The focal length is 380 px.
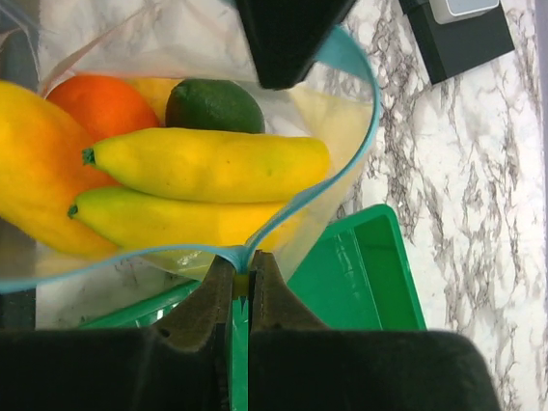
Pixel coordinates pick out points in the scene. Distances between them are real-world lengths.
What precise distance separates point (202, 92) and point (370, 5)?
346 mm

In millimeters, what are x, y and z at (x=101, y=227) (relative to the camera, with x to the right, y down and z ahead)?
(-78, 10, 168)

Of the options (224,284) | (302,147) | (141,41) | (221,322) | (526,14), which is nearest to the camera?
(221,322)

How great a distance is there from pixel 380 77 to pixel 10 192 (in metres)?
0.432

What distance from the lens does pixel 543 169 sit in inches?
24.36

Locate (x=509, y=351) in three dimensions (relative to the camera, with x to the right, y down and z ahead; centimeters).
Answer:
(35.1, 21.8, 56.1)

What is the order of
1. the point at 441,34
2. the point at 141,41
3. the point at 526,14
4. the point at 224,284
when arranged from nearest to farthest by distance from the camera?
the point at 224,284, the point at 141,41, the point at 441,34, the point at 526,14

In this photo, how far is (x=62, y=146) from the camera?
17.2cm

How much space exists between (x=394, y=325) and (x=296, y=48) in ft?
1.320

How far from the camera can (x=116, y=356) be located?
31 mm

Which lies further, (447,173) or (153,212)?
(447,173)

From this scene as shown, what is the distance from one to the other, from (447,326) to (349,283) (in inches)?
6.94

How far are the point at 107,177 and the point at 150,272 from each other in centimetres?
18.0

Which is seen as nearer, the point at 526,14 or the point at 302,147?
the point at 302,147

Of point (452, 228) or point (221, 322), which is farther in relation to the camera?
point (452, 228)

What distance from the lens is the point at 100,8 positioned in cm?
34.2

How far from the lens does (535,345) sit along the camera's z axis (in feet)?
1.930

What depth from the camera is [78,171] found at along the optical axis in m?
0.177

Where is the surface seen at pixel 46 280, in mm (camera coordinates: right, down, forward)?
(-184, 61, 299)

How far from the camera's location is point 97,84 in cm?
22.0

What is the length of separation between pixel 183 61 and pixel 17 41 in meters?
0.140

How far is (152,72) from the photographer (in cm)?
35.9

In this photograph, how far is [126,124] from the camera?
0.218 metres
